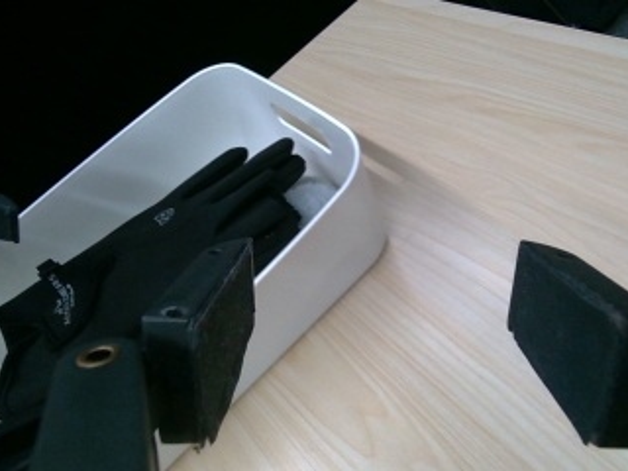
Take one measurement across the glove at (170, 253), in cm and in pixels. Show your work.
Actual size ≈ 20.8 cm
Edges: (6, 357), (302, 172)
Apparent size = sqrt((302 - 6)^2 + (357 - 172)^2) = 349 px
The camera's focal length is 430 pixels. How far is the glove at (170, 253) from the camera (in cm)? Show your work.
Depth = focal length * actual size / apparent size = 430 * 20.8 / 349 = 25.6 cm
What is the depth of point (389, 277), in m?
0.30
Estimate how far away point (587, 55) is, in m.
0.35
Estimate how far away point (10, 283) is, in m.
0.33
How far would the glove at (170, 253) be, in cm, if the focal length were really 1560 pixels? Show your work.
Depth = focal length * actual size / apparent size = 1560 * 20.8 / 349 = 93.0 cm
